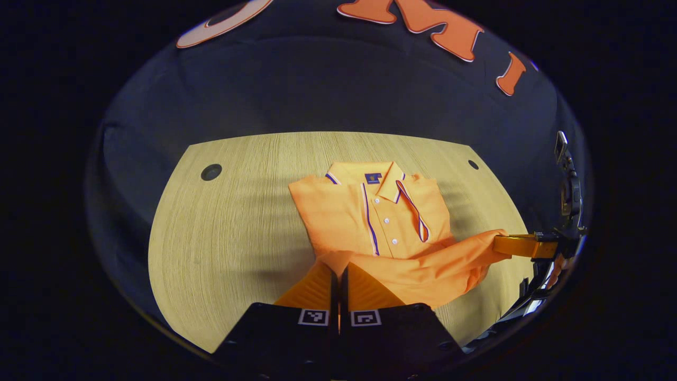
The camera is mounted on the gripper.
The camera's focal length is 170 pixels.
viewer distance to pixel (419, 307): 6.2 centimeters.
